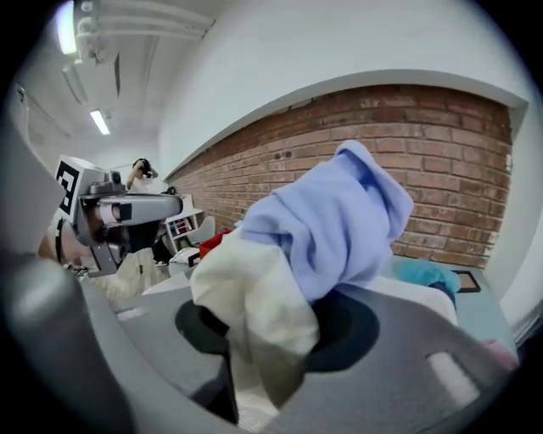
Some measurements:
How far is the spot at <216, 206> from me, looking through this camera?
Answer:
The spot at <216, 206> has a depth from the camera of 131.2 centimeters.
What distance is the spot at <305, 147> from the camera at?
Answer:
The distance from the camera to the spot at <305, 147> is 56.3 centimeters.
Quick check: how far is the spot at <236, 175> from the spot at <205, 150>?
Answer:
In the real scene, the spot at <236, 175> and the spot at <205, 150> are separated by 58.9 centimeters, point to point.
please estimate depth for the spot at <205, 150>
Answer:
The distance from the camera to the spot at <205, 150> is 115.7 centimeters.
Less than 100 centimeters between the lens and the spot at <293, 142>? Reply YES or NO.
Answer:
YES
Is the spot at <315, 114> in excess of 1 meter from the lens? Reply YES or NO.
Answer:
NO
